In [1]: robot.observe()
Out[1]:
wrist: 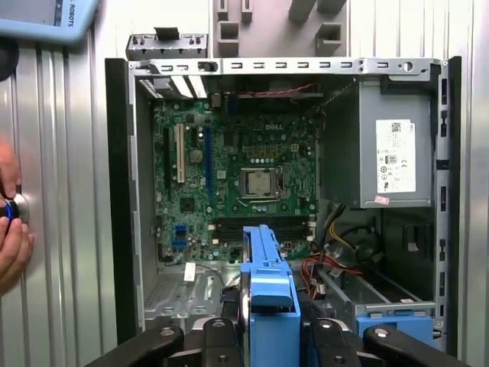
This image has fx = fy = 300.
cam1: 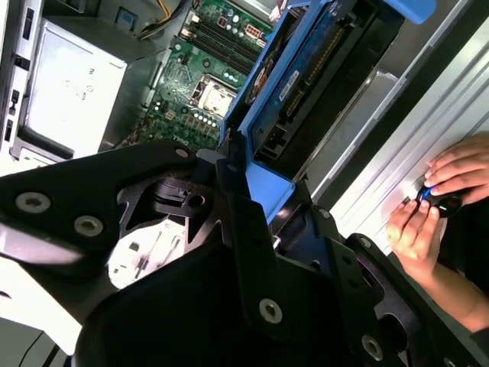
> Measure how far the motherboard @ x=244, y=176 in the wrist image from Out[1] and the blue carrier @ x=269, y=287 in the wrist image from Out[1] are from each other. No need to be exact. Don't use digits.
thirty-three centimetres
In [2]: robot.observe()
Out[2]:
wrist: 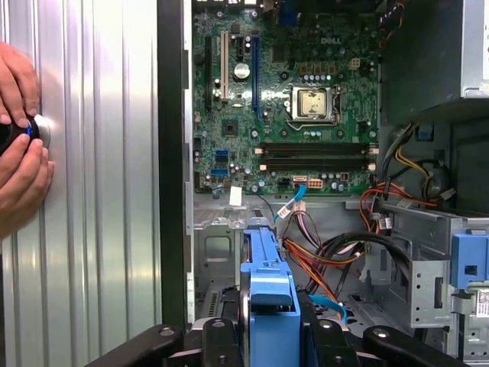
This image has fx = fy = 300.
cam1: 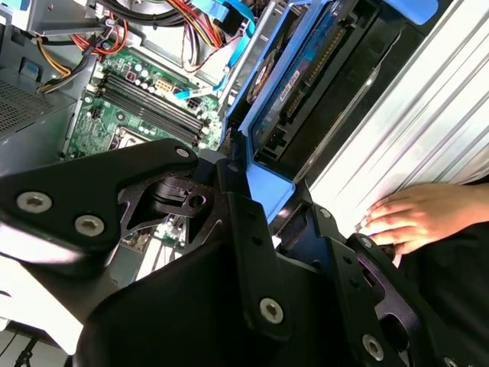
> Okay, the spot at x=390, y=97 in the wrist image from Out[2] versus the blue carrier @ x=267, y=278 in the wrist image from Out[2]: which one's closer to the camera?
the blue carrier @ x=267, y=278 in the wrist image from Out[2]
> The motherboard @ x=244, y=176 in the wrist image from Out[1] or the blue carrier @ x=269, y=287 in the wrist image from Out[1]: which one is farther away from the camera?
the motherboard
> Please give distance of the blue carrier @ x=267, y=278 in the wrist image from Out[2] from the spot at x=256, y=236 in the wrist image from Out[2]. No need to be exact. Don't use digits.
nine centimetres
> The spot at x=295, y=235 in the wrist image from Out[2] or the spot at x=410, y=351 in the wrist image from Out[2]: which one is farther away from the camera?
the spot at x=295, y=235 in the wrist image from Out[2]
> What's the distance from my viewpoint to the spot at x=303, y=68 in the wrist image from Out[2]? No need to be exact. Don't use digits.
thirty-nine centimetres
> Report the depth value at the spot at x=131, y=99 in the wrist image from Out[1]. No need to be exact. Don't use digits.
thirty centimetres
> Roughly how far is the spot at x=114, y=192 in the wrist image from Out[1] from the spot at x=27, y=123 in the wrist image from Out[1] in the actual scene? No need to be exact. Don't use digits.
twenty-eight centimetres
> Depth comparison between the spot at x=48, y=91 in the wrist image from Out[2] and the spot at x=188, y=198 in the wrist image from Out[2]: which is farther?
the spot at x=48, y=91 in the wrist image from Out[2]
